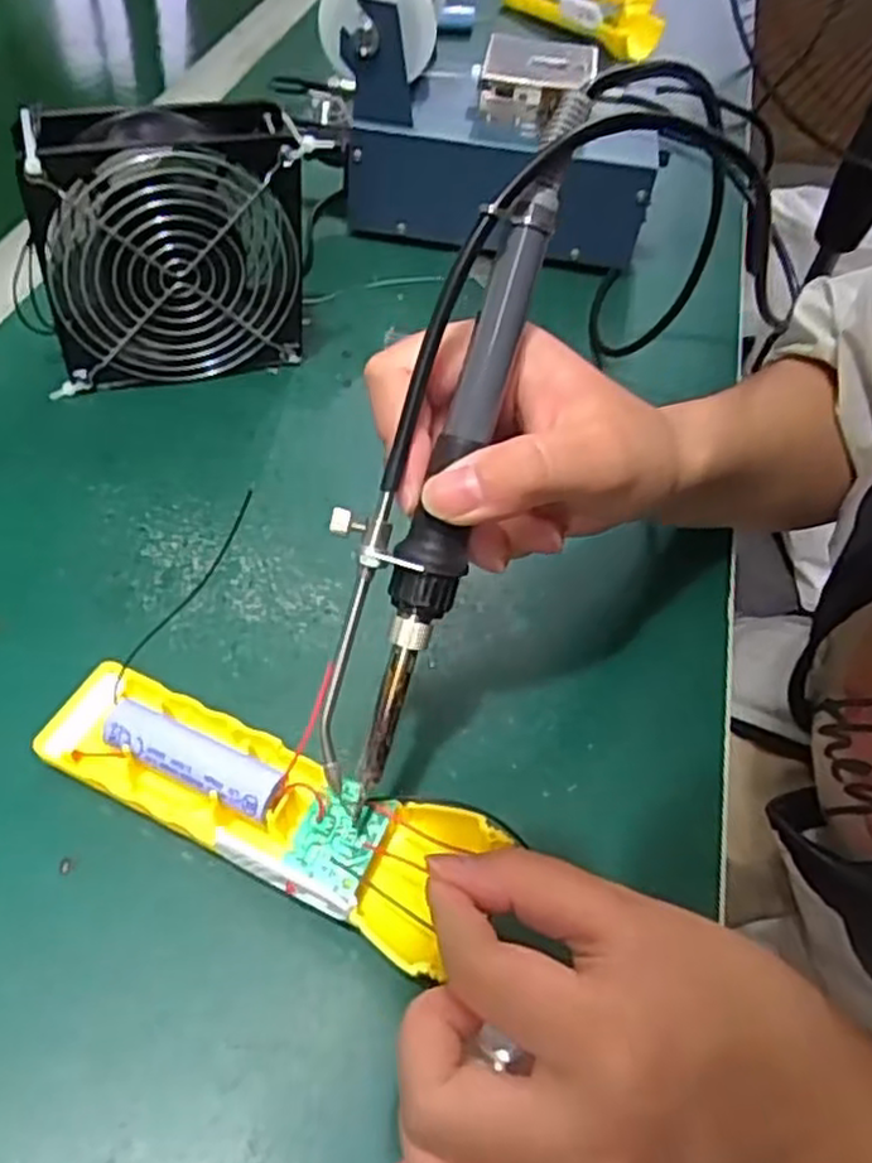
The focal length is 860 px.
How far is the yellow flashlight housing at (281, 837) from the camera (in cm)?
29.3
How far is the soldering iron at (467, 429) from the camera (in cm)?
25.0
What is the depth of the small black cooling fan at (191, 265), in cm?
42.4
